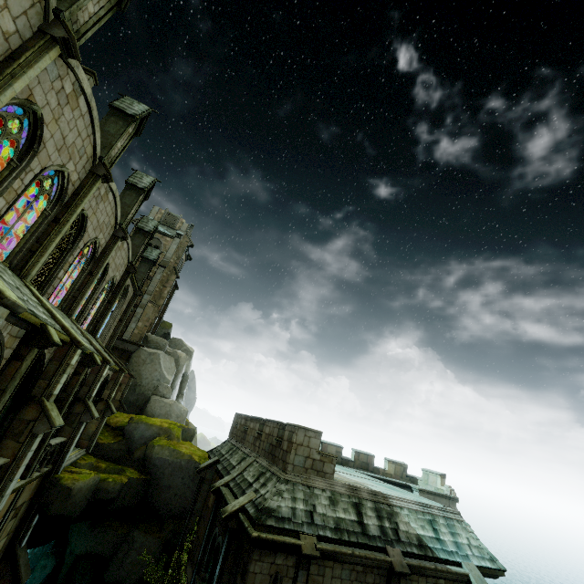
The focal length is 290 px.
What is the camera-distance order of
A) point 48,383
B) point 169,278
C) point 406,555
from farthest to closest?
point 169,278, point 406,555, point 48,383

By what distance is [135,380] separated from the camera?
28781 millimetres

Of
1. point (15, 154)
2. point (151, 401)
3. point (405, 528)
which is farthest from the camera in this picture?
point (151, 401)

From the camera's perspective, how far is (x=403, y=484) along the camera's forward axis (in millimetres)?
24625

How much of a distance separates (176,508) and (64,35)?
24.9 metres

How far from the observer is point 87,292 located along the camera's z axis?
1753cm

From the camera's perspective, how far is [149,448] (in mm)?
21234

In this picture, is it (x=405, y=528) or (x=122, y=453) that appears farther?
(x=122, y=453)

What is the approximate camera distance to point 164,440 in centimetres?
2225

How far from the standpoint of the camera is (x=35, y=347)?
8602 mm

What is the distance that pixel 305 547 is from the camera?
1012 centimetres

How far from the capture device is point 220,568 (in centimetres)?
1088

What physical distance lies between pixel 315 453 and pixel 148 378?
22.4 meters

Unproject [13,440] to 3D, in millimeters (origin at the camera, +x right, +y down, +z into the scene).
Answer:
(-9360, 4979, 9805)

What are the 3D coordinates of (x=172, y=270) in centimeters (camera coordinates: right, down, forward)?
(-1459, -263, 3578)

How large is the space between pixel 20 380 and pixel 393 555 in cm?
1427

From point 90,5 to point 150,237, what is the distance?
1853 centimetres

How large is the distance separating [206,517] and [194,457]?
5373 millimetres

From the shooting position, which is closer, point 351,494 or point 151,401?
point 351,494

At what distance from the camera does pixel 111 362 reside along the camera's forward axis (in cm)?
1659

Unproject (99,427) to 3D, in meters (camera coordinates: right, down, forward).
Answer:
(-13.38, 9.44, 20.34)

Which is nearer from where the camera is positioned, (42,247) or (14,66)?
(14,66)

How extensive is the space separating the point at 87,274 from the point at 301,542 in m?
17.7
